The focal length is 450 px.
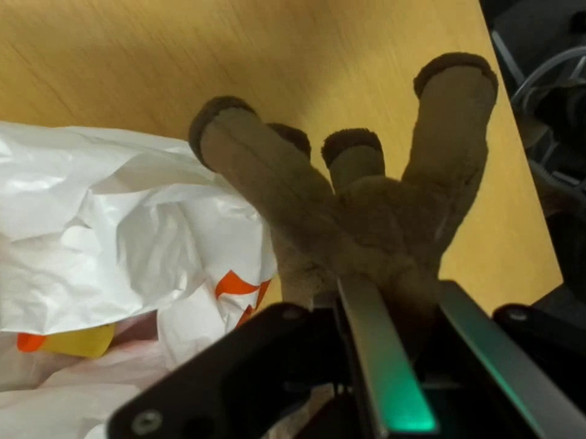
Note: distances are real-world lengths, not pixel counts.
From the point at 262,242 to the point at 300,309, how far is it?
0.591 ft

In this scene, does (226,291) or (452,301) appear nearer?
(452,301)

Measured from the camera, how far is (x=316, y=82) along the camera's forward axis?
0.336 meters

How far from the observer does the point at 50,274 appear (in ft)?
0.763

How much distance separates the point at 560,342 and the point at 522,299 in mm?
454

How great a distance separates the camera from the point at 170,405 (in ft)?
0.278

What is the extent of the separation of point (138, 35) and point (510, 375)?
290 mm

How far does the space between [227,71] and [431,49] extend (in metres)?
0.159

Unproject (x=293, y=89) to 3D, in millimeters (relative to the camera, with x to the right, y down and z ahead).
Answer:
(0, -97, 334)

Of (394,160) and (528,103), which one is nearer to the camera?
(394,160)

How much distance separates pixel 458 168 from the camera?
5.25 inches

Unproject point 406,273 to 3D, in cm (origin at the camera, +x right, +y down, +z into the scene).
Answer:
(3.1, 1.5, 12.3)

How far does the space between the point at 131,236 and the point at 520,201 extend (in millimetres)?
382

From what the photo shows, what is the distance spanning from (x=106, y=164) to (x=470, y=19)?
29.4cm

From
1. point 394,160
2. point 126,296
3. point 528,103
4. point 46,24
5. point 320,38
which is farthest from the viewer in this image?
point 528,103

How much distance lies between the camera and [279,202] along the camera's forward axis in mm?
136

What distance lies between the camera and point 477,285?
48.3 cm

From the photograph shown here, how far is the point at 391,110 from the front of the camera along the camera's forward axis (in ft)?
1.190

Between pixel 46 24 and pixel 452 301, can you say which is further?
pixel 46 24

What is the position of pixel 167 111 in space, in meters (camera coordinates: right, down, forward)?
(-0.089, -0.077, 0.317)

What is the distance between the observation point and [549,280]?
512 millimetres

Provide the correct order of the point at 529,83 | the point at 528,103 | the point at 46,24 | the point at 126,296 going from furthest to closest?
1. the point at 529,83
2. the point at 528,103
3. the point at 46,24
4. the point at 126,296

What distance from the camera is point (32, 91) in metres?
0.289
